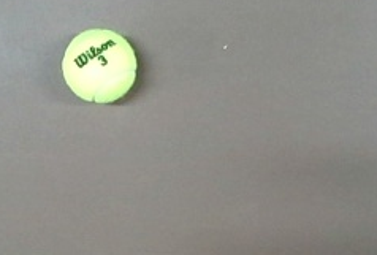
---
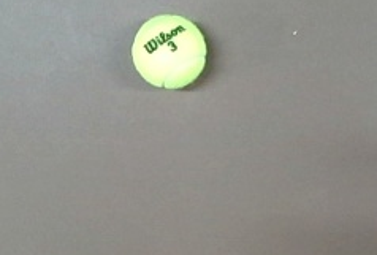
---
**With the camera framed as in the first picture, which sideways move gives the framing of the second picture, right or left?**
Left.

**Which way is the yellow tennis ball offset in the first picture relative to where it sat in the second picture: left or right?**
Left.

